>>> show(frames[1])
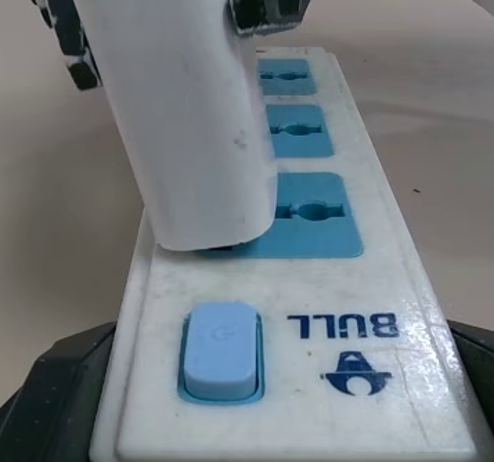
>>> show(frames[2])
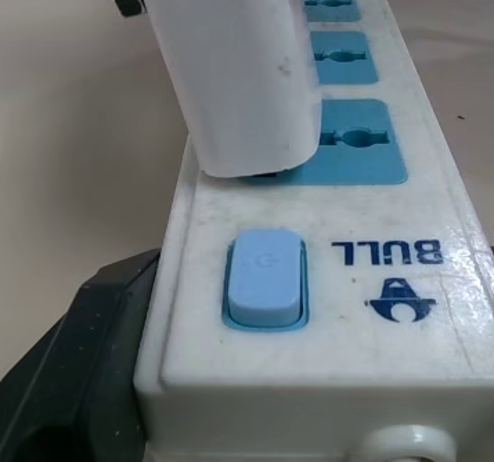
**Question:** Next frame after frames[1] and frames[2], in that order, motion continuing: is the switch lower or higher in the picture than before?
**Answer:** higher

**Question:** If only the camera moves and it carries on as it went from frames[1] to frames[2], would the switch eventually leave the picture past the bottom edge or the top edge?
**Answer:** the top edge

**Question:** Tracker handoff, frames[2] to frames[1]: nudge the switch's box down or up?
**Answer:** down

